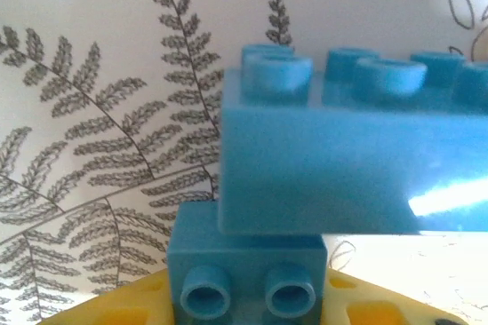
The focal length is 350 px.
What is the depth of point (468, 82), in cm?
4.9
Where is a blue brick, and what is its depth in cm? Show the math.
Position in the image: (247, 293)
Endpoints: (171, 286), (323, 286)
Size in pixels = 323 − 171 = 152 px
True size ≈ 3.1 cm
Depth = focal length × true size ÷ size in pixels = 350 × 3.1 ÷ 152 = 7.1 cm
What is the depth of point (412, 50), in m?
0.07
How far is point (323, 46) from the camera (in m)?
0.07
